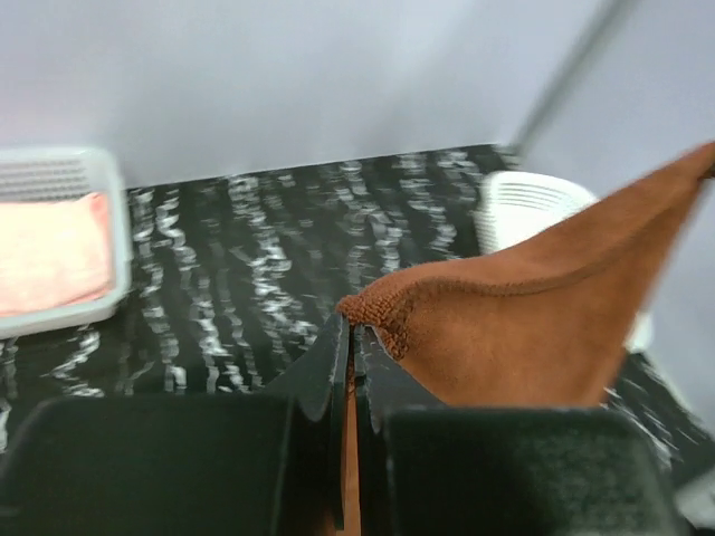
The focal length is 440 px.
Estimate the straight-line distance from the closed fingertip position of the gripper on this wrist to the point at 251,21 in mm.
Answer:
551

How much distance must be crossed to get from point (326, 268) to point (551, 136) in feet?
1.98

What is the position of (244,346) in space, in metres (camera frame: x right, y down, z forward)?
(-0.164, 0.106, 0.620)

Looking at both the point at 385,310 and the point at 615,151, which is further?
the point at 615,151

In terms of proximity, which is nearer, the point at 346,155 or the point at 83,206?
the point at 83,206

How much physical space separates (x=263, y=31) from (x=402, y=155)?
0.41 m

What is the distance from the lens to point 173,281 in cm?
64.7

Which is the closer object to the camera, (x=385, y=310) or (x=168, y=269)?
(x=385, y=310)

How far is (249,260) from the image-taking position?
2.280 feet

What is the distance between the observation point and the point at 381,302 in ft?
0.47

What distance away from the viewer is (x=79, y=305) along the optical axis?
0.54 m

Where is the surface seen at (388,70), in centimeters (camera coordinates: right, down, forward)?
(4.8, -33.0, 71.1)

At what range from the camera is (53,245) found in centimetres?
60.1

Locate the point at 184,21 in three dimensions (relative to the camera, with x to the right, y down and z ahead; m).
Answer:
(-0.213, -0.307, 0.527)

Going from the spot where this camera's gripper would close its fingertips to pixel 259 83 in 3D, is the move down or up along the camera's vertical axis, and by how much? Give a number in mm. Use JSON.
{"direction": "up", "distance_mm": 299}

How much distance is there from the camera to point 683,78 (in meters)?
0.70

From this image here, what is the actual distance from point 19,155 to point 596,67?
3.188 ft

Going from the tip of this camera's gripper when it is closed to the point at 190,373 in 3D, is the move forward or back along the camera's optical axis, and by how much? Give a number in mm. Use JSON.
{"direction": "forward", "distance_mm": 435}

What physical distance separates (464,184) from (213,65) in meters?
0.53

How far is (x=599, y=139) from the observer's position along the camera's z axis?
33.45 inches

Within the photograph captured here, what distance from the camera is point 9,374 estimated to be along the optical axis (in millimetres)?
534

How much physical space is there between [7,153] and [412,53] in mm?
604

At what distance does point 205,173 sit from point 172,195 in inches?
2.67

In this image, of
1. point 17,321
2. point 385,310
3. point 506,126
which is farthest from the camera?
point 506,126

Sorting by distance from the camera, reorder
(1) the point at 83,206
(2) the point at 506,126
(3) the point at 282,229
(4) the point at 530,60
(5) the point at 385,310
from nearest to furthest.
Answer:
1. (5) the point at 385,310
2. (1) the point at 83,206
3. (3) the point at 282,229
4. (4) the point at 530,60
5. (2) the point at 506,126

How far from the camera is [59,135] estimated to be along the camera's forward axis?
593 mm

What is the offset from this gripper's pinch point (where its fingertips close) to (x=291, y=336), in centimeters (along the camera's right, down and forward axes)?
(-9.9, 7.6, 49.5)
